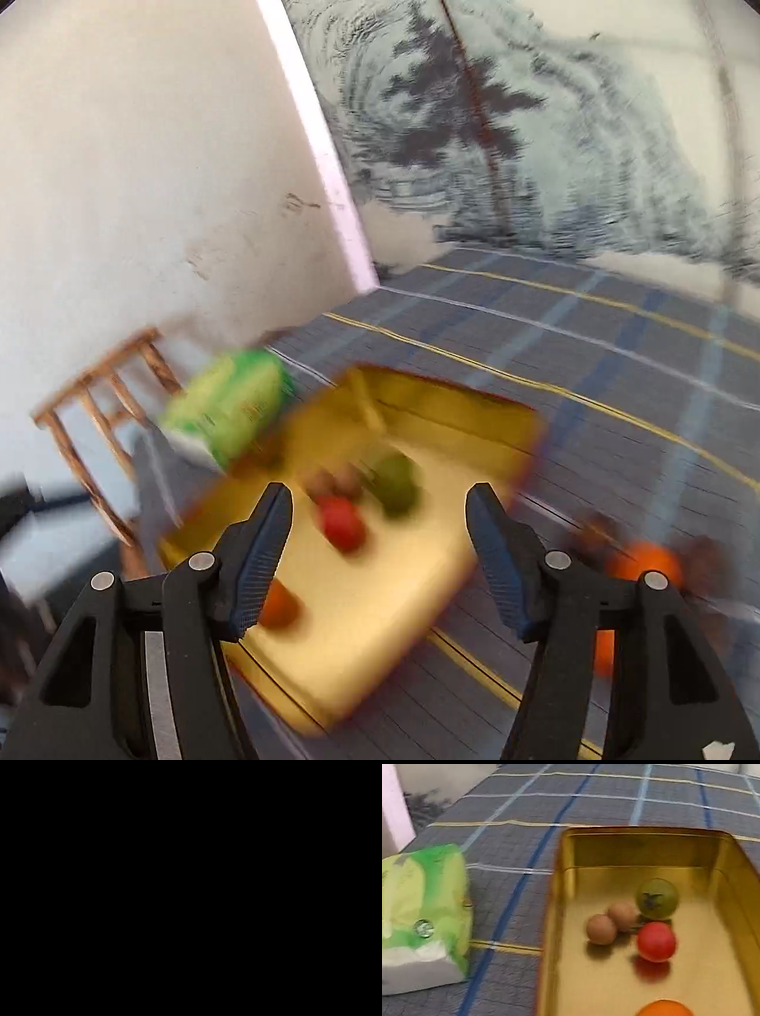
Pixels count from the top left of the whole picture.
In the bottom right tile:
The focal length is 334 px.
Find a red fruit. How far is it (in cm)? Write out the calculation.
Pixel: (656, 941)
Edges: (635, 942), (677, 942)
Apparent span = 677 − 635 = 42 px
Real span ≈ 3.1 cm
Distance = focal length × real span ÷ apparent span = 334 × 3.1 ÷ 42 = 24.7 cm
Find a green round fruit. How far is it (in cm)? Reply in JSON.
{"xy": [656, 898], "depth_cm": 27.2}
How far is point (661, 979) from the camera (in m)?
0.249
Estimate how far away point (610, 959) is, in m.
0.264
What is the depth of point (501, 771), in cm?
62.7
